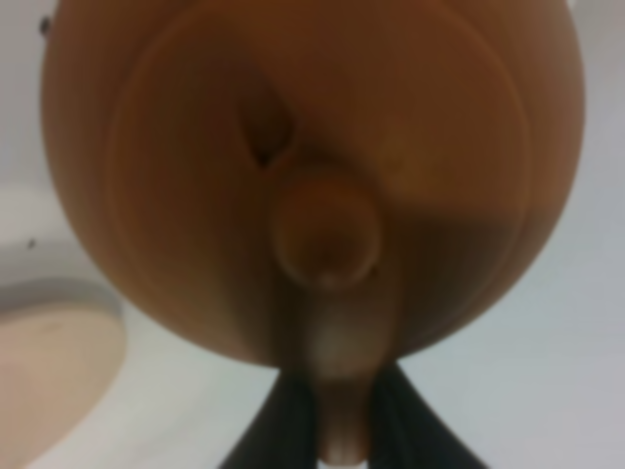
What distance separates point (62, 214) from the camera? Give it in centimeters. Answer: 16.6
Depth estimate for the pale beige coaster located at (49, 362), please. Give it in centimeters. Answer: 20.9
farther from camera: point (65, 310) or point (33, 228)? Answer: point (65, 310)
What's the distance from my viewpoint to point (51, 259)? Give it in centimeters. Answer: 17.6
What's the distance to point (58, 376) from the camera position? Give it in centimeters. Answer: 22.0
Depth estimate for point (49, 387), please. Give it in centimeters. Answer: 22.0
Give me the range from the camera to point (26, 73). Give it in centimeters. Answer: 12.8
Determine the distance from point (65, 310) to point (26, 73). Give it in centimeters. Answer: 9.1
